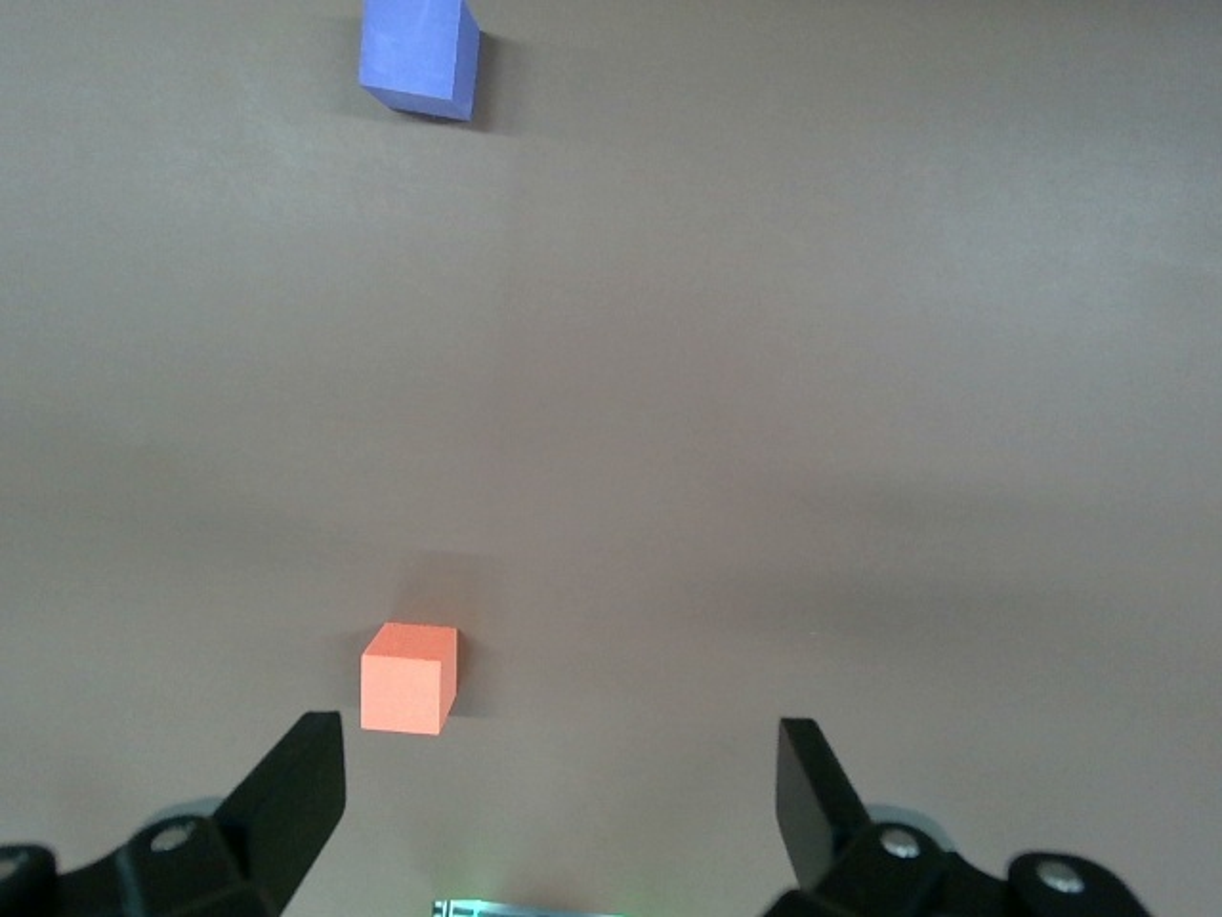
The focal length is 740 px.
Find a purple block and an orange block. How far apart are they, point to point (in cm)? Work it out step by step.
Purple block: at (419, 60), depth ≈ 46.0 cm
Orange block: at (407, 679), depth ≈ 55.9 cm
Difference in the image plane ≈ 41.8 cm
Depth difference = 55.9 - 46.0 = 9.9 cm
Distance = sqrt(difference in the image plane^2 + depth difference^2) = sqrt(41.8^2 + 9.9^2) = 43.0 cm
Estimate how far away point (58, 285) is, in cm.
54.9
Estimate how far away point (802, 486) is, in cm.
58.4
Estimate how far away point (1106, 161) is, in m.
0.529
